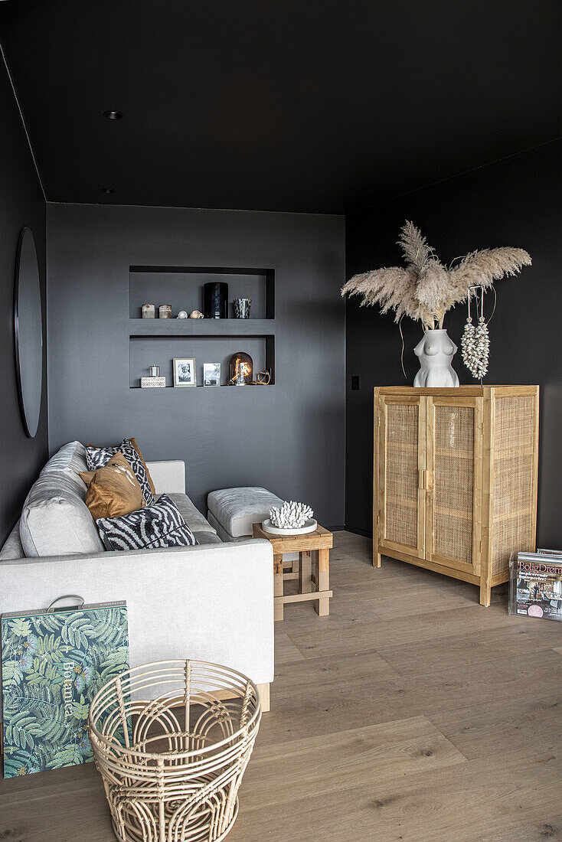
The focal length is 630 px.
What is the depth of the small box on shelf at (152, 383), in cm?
477.0
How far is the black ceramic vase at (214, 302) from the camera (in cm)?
483.6
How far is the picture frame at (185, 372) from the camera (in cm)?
488.5
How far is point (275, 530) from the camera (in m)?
3.270
